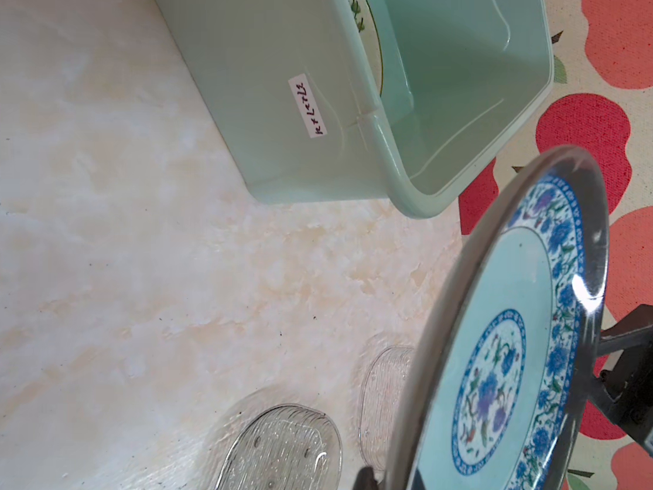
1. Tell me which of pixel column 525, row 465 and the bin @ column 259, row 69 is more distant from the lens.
the bin @ column 259, row 69
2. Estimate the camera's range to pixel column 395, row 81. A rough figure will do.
around 54 cm
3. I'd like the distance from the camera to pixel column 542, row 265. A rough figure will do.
around 14 cm
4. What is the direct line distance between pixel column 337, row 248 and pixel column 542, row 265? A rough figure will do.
around 33 cm
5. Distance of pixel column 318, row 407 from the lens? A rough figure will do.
around 43 cm
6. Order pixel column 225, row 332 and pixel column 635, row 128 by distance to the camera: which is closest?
pixel column 225, row 332
